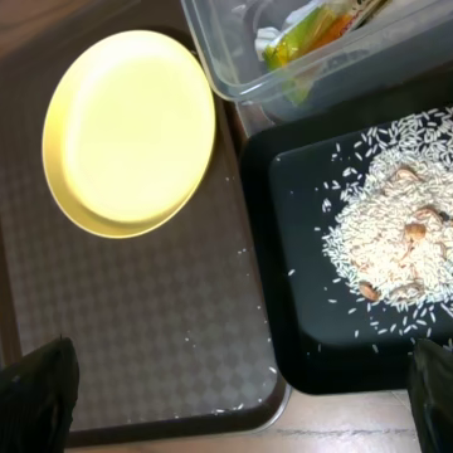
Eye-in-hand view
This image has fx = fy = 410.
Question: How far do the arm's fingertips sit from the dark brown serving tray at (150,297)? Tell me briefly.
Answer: 11.2 in away.

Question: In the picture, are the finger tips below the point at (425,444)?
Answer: No.

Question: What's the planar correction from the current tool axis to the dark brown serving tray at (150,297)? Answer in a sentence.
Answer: The gripper should go 3.1 in to the left and 5.5 in down.

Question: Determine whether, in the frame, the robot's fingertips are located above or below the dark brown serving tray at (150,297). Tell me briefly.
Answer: The robot's fingertips appear below the dark brown serving tray at (150,297) in the frame.

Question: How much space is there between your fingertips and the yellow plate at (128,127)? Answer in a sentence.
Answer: I'd put it at 12.8 in.

